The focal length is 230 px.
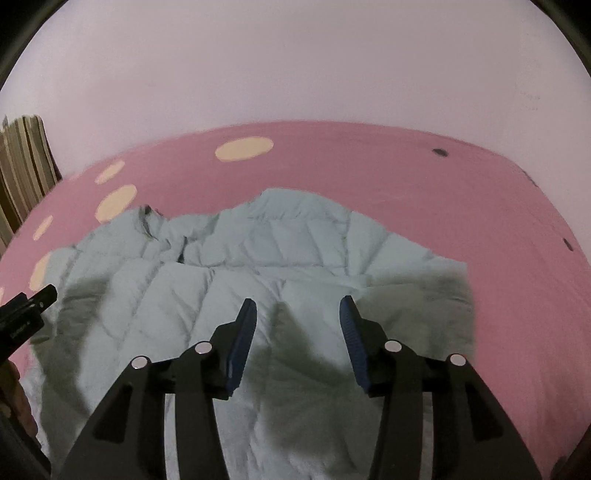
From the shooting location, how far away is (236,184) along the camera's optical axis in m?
0.302

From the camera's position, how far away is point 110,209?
297 millimetres

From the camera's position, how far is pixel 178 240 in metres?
0.214

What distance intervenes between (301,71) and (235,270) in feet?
1.489

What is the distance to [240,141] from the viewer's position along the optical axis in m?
0.400

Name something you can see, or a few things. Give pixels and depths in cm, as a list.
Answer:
- pink polka-dot bedsheet (425,192): 28.2 cm
- pale blue quilted puffer jacket (281,259): 19.5 cm

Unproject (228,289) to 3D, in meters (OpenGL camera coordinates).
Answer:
(-0.058, -0.033, -0.177)

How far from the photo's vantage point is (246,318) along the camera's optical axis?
100 millimetres

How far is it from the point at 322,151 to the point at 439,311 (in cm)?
30.7

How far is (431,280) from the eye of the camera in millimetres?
167

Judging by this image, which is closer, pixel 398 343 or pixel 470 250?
pixel 398 343

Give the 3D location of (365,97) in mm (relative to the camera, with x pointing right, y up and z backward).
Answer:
(150, 349, -414)

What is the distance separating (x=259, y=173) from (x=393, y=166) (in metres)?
0.213

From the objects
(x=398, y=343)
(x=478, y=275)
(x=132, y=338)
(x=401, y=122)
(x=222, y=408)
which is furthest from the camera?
(x=401, y=122)

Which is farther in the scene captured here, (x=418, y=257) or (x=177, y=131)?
(x=177, y=131)

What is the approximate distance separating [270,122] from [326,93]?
5.80 inches

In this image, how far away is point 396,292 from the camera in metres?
0.154

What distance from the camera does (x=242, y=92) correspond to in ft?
1.370
